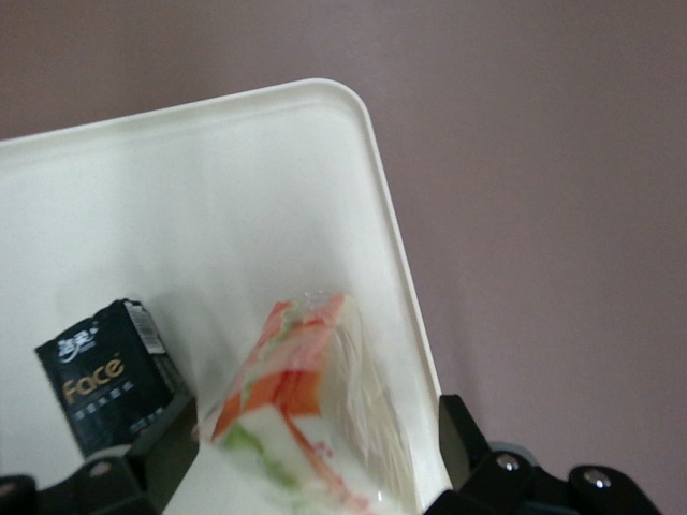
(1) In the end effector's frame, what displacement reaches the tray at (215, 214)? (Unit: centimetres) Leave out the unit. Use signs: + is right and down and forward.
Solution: [-7.6, -6.7, 11.8]
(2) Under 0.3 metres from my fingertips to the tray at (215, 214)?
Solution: Yep
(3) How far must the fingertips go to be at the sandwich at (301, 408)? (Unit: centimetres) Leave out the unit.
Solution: 0.9
